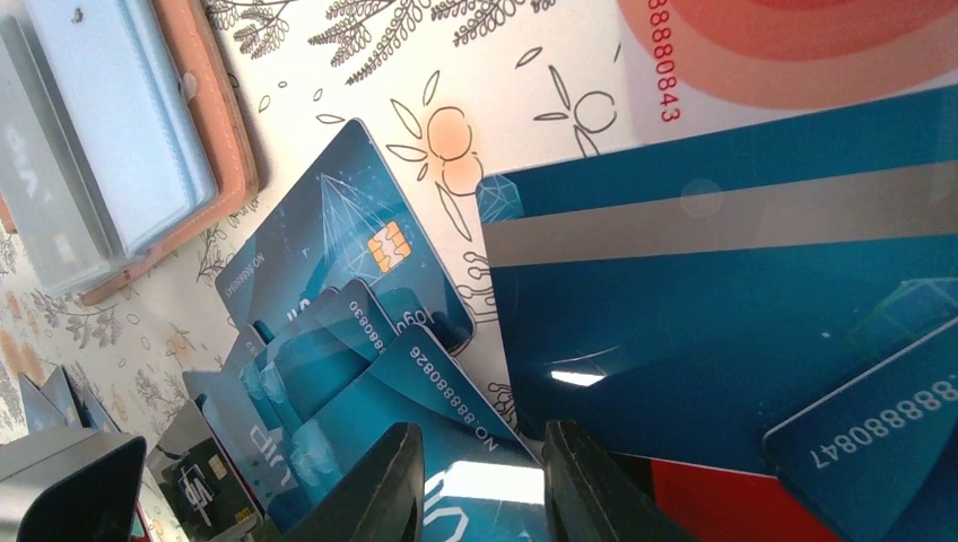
[request] Were the wrist camera rolled upside down about its lens axis, would the stowed card seen at 484,473 show up to the right or left of the blue VIP card seen at 340,234?
[reply] Left.
[request] When handing tools across in bottom-to-top image order, which of the blue VIP card seen at 340,234 or the stowed card seen at 484,473 passes over last?
[reply] The blue VIP card.
[request] From the viewpoint of someone standing in front of the camera but facing toward the lens, on which side, left or right, does the blue VIP card seen at 340,234 sit relative to the stowed card seen at 484,473?
[reply] Right.
